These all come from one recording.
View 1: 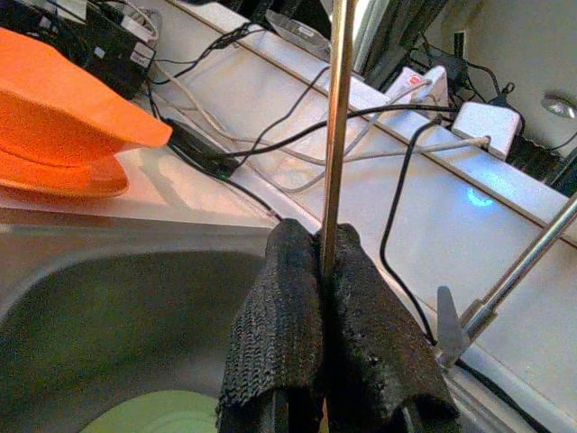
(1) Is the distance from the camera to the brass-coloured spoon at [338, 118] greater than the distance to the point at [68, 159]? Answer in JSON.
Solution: {"answer": false}
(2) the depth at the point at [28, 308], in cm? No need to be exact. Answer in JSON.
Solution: {"answer_cm": 18}
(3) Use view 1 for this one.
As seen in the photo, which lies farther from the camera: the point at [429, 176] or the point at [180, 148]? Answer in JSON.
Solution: {"answer": "point at [180, 148]"}
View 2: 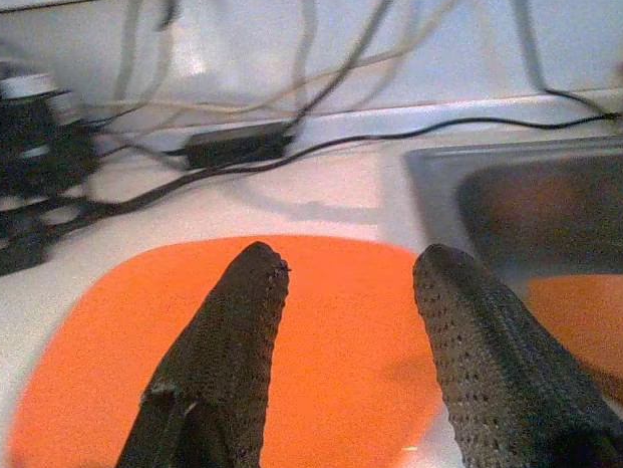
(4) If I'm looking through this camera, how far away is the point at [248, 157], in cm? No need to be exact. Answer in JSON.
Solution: {"answer_cm": 50}
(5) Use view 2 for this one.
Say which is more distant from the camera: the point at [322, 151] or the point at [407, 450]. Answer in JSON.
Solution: {"answer": "point at [322, 151]"}
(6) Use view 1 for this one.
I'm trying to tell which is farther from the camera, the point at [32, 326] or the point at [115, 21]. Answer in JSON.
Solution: {"answer": "point at [115, 21]"}
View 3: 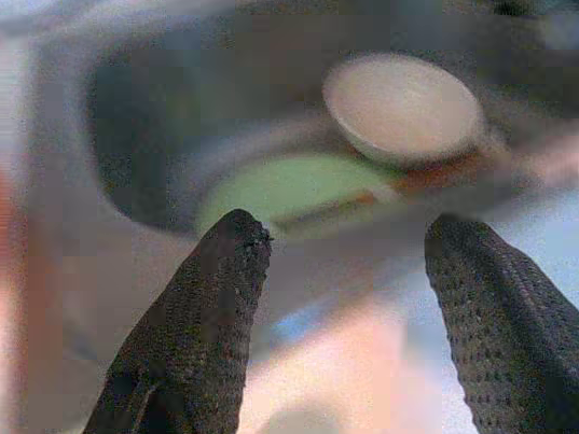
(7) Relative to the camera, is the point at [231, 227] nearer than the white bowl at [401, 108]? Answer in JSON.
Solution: {"answer": true}
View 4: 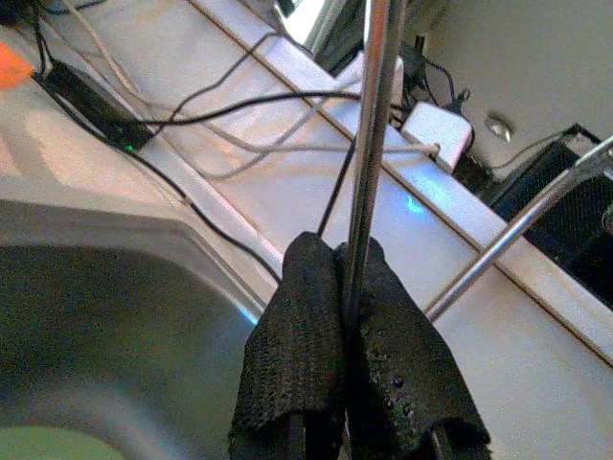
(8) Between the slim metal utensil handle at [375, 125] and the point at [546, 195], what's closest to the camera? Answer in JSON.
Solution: {"answer": "slim metal utensil handle at [375, 125]"}
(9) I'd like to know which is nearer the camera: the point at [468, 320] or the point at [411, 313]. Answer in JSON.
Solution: {"answer": "point at [411, 313]"}
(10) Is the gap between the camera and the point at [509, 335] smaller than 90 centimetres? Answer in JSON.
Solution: {"answer": true}
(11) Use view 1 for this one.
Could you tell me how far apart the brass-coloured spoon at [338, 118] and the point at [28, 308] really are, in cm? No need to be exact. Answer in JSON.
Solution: {"answer_cm": 19}
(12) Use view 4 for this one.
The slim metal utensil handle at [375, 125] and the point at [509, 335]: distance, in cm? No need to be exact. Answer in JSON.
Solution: {"answer_cm": 43}
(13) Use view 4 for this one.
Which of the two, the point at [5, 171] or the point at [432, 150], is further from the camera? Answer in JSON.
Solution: {"answer": "point at [432, 150]"}
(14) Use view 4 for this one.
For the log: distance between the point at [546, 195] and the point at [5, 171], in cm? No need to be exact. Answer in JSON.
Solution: {"answer_cm": 44}
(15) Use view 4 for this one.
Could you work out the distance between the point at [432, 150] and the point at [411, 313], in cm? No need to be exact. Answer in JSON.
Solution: {"answer_cm": 37}
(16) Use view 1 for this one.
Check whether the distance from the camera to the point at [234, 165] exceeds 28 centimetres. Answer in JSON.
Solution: {"answer": true}
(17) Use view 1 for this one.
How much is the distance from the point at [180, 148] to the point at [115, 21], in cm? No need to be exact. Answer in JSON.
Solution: {"answer_cm": 28}
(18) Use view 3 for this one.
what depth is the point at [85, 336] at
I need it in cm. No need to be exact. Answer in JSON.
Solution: {"answer_cm": 16}
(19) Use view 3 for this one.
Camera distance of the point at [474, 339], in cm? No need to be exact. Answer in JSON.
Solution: {"answer_cm": 8}
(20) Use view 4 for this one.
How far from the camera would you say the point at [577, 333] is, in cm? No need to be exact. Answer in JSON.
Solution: {"answer_cm": 39}
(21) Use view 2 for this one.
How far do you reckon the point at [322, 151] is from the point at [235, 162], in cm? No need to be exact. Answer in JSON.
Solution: {"answer_cm": 11}
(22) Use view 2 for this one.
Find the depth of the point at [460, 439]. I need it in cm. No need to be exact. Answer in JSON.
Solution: {"answer_cm": 8}
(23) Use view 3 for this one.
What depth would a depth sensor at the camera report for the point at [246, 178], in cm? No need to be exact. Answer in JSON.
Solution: {"answer_cm": 46}
